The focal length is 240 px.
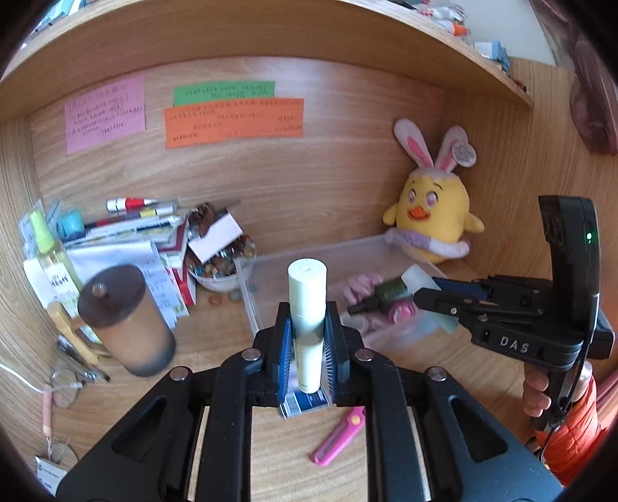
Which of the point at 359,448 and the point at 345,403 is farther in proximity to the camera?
the point at 359,448

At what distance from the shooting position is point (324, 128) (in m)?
0.349

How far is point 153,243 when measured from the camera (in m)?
0.211

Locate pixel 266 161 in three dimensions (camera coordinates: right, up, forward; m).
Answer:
(-0.066, 0.136, 0.347)

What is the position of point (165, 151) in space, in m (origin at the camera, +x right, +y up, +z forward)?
(-0.206, 0.141, 0.275)

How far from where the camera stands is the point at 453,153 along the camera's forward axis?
0.366m

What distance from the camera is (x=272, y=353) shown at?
81 mm

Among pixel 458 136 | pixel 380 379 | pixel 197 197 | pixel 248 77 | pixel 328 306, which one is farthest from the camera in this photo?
pixel 458 136

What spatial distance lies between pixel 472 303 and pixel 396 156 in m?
0.371

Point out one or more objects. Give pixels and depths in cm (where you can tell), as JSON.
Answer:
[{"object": "clear plastic bin", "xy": [251, 305]}, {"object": "pale cream tube", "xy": [307, 305], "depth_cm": 9.5}, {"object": "brown lidded cup", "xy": [126, 321], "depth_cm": 16.6}, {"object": "small blue box", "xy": [305, 404], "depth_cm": 20.8}]

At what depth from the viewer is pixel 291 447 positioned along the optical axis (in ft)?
0.560

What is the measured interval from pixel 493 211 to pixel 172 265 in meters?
0.536

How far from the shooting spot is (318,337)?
0.356ft

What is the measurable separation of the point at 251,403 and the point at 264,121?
346 millimetres

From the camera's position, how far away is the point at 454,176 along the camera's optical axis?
1.185 ft

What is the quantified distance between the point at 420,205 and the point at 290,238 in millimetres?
244

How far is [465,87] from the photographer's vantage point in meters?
0.284
